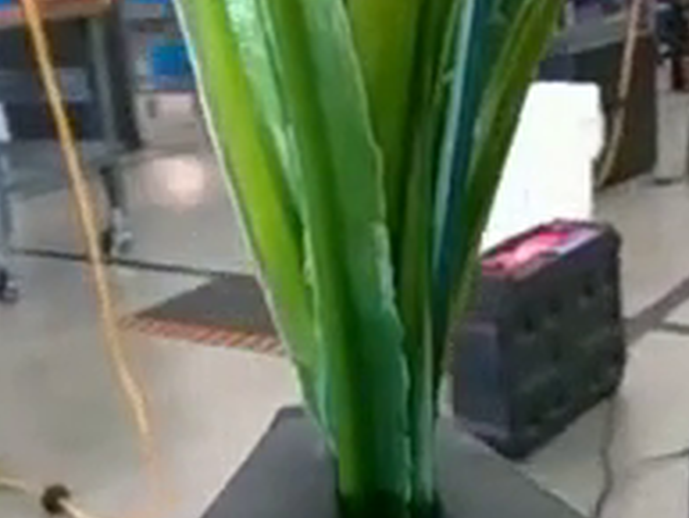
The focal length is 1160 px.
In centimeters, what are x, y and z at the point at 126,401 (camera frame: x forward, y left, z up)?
(295.4, 56.6, -36.8)

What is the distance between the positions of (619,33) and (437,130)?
459.8 centimetres

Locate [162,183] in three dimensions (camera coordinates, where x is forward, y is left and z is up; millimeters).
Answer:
(5202, 833, 339)

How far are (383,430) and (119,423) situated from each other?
111.11 inches

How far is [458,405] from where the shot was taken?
243.8 centimetres

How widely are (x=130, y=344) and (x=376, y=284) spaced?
3.351 meters

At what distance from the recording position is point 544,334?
8.044ft

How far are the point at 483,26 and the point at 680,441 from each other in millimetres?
2466

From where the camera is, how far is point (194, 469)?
8.289ft

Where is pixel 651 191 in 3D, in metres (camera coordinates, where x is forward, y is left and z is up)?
(4.252, -1.095, 0.245)

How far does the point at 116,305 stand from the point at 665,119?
2617mm

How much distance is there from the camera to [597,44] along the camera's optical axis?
4461 millimetres

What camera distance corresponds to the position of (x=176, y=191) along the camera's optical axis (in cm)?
502.3

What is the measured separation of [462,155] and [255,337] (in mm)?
3225

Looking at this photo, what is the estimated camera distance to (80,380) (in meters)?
3.130

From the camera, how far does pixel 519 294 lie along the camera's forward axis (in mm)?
2383

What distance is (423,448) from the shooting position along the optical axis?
9.4cm

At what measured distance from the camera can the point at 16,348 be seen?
3.438 meters
